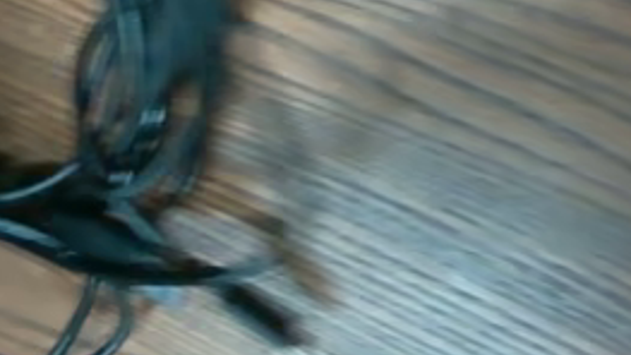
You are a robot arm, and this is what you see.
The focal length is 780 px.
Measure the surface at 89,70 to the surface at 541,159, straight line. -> 13.2 centimeters.
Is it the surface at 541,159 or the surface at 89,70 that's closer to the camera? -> The surface at 541,159.
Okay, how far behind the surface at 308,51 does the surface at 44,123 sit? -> 4.2 centimeters.
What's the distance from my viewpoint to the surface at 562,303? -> 20.5 centimeters.
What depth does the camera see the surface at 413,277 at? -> 21.8 centimeters.
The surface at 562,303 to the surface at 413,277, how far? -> 3.9 centimeters.
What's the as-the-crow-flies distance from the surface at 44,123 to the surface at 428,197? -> 12.5 centimeters.
